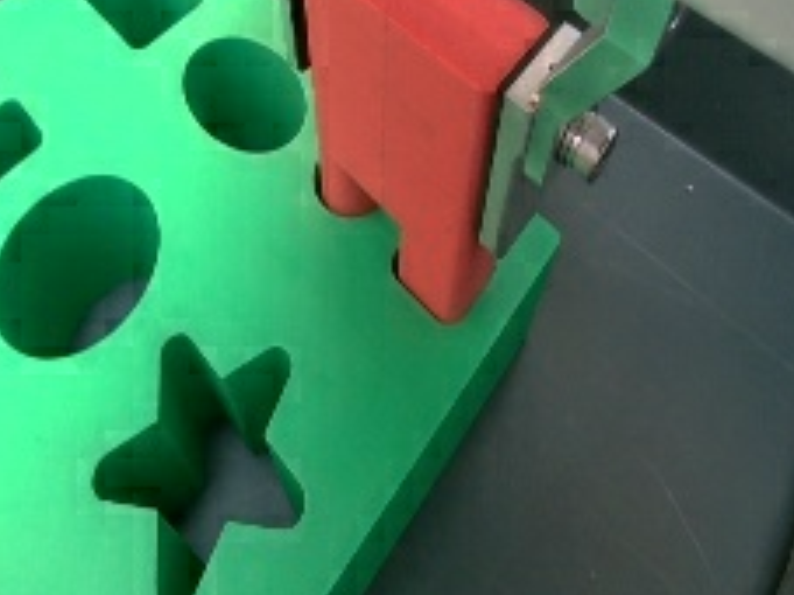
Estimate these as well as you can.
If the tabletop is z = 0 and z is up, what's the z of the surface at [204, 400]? 17 millimeters
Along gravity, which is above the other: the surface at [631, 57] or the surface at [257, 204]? The surface at [631, 57]
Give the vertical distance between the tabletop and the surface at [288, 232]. 49 millimeters
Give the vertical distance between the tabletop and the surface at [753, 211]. 0 millimeters
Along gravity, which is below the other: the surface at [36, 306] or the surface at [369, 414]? The surface at [36, 306]
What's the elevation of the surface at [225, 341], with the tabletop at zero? 49 millimeters
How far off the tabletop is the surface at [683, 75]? 23 millimeters
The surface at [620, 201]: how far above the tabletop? 0 millimeters
